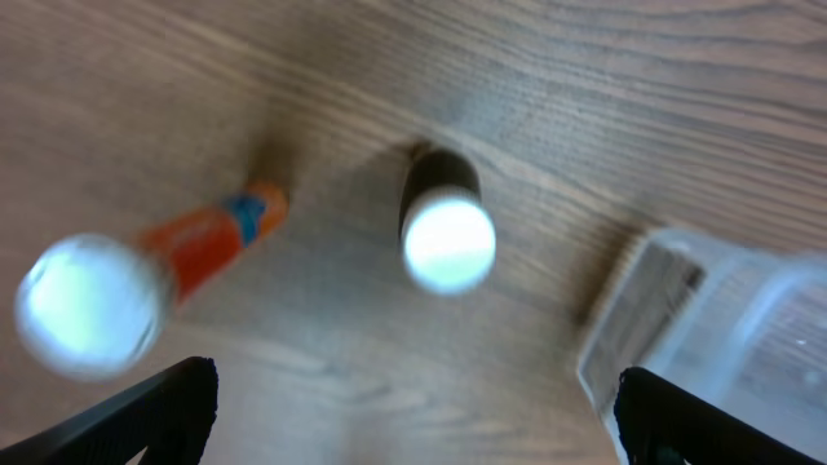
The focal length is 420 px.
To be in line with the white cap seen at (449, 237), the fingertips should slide 1.1 cm right.
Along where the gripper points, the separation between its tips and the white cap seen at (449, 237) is 4.5 cm.
